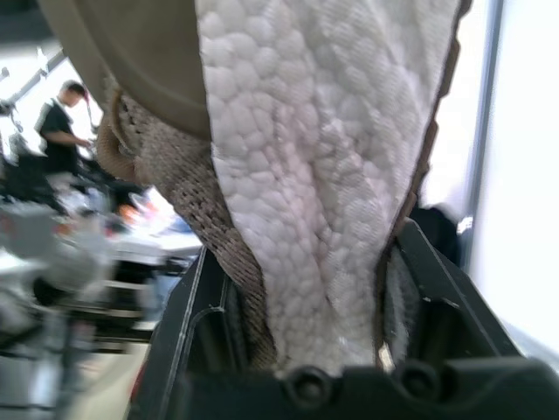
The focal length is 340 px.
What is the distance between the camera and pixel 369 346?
0.085 m

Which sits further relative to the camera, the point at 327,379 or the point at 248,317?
the point at 248,317

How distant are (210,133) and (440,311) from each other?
0.054 metres

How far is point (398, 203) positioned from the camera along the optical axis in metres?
0.071

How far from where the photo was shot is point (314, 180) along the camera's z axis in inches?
2.60

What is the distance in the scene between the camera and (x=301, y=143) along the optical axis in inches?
2.49

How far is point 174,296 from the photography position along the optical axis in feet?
0.217

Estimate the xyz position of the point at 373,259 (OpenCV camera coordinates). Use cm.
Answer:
(2.0, 1.0, 7.3)

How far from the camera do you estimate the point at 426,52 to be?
6.2cm

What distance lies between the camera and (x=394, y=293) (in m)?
0.076

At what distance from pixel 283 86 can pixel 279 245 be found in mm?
29

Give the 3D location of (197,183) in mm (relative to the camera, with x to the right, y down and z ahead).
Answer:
(-15, -5, 63)

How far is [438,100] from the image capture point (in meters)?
0.066

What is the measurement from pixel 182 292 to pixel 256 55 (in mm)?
48

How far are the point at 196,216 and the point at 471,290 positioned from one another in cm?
5.5

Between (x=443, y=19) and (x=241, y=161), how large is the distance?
0.045 metres

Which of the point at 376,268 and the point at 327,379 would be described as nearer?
the point at 327,379

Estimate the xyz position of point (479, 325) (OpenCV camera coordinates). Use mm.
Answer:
(36, 21, 61)

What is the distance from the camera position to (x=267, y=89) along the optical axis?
0.063 metres

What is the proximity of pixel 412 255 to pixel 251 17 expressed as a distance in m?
0.057
